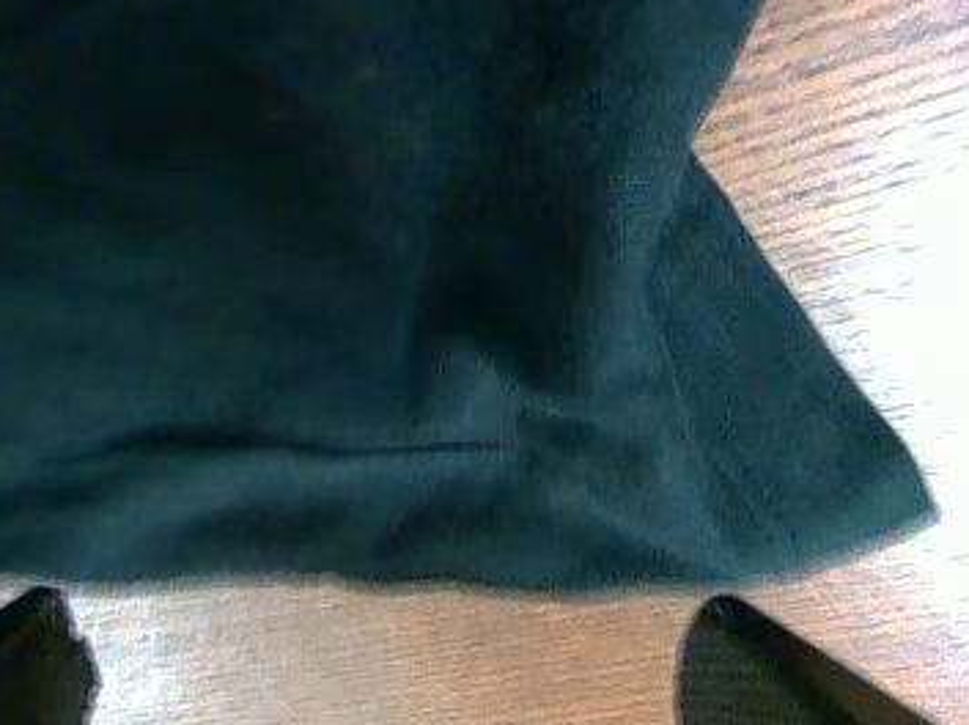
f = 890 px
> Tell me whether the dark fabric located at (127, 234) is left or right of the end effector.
Left
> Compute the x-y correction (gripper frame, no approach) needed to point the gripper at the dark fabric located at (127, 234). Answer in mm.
Left 40 mm, up 31 mm
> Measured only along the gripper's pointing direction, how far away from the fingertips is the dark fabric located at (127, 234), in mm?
Approx. 64 mm
